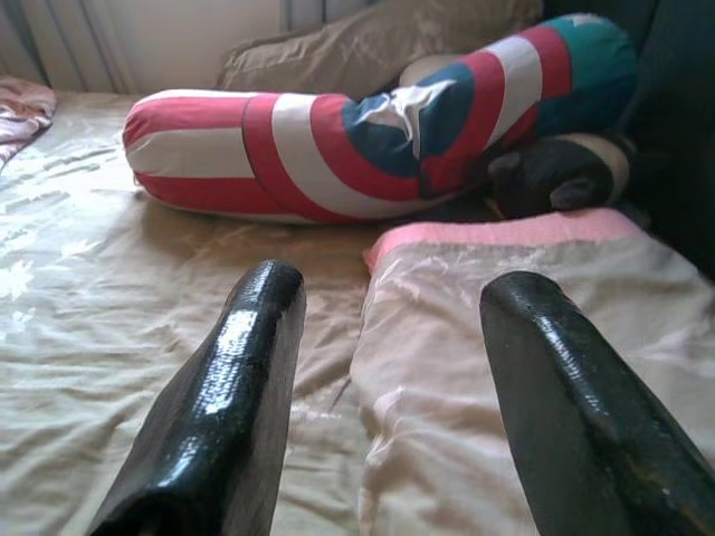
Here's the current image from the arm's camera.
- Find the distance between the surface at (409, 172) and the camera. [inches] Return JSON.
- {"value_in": 26.9}
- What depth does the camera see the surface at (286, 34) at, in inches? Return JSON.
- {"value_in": 48.8}
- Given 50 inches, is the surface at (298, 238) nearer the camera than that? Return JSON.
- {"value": true}
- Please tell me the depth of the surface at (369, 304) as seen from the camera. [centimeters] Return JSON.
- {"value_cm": 52.2}
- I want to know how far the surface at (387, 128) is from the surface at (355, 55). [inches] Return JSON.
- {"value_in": 23.3}
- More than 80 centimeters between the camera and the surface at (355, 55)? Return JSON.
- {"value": true}
